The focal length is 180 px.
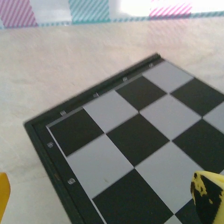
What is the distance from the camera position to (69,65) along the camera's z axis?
302 millimetres

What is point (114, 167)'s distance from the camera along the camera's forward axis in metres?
0.145

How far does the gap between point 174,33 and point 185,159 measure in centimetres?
27.8

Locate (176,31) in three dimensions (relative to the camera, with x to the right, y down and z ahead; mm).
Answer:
(120, -152, 354)

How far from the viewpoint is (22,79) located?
0.931 ft

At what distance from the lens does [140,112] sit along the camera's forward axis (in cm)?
17.9

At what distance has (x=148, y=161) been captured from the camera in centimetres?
14.8

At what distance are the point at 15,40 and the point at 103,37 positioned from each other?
187mm

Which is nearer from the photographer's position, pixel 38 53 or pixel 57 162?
pixel 57 162

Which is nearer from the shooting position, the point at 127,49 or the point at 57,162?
the point at 57,162

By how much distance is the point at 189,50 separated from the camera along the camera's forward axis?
0.312m

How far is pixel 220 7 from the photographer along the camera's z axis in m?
0.405

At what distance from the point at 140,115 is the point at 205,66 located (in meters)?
0.169

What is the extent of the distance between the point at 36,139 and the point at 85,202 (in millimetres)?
71

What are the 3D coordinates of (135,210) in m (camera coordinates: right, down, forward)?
(0.016, 0.067, 0.125)

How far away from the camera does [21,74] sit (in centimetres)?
29.5

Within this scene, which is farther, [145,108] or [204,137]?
[145,108]

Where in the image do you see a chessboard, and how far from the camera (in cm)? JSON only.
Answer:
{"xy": [145, 149], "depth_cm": 15.4}
